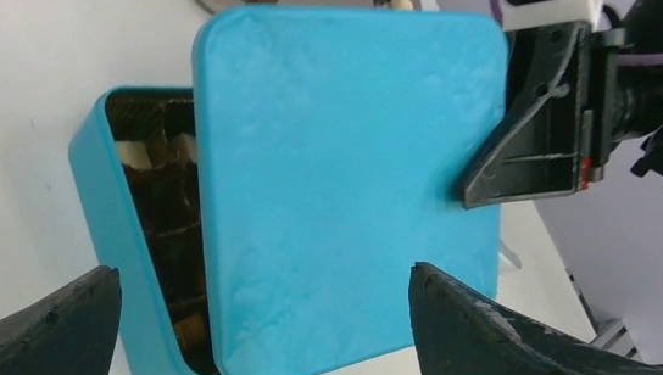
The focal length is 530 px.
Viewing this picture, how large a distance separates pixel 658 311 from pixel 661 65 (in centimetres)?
52.6

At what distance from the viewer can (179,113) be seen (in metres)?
0.346

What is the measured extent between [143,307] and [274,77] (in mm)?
144

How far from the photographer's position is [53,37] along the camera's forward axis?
35.3cm

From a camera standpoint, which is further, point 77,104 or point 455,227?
point 77,104

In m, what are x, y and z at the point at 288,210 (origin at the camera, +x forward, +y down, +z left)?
(0.246, 0.011, 0.021)

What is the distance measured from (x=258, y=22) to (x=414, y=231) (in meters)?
0.138

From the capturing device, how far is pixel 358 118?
263 millimetres

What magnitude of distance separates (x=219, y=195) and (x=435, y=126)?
0.417 ft

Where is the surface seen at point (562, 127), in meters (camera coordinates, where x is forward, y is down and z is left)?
(0.325, -0.035, -0.133)

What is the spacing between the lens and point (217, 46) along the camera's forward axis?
0.216m

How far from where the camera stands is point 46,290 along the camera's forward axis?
0.283 m

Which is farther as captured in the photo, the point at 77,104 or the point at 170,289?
the point at 77,104

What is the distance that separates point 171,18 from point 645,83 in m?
0.352

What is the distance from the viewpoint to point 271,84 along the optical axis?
233 millimetres

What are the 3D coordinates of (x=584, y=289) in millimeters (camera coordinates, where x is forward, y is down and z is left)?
(809, 150, -367)

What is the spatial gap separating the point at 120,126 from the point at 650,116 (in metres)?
0.343

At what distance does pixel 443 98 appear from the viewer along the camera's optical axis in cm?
29.0

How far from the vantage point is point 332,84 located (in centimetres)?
25.1

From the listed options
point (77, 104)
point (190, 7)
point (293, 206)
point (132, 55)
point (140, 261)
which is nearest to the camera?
point (293, 206)

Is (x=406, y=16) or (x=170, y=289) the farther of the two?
(x=170, y=289)

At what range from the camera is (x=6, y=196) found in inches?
11.34

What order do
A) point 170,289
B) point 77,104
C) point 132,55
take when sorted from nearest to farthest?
1. point 170,289
2. point 77,104
3. point 132,55
